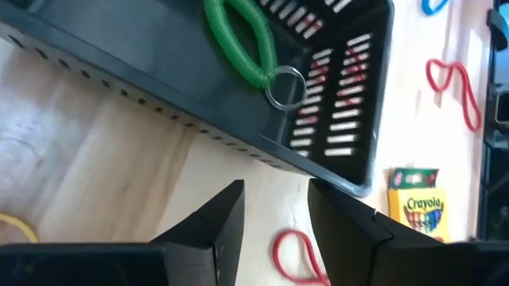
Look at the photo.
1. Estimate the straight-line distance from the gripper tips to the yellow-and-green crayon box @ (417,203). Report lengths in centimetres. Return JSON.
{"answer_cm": 16.0}
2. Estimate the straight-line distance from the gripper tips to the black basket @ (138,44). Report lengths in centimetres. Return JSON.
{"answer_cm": 9.4}
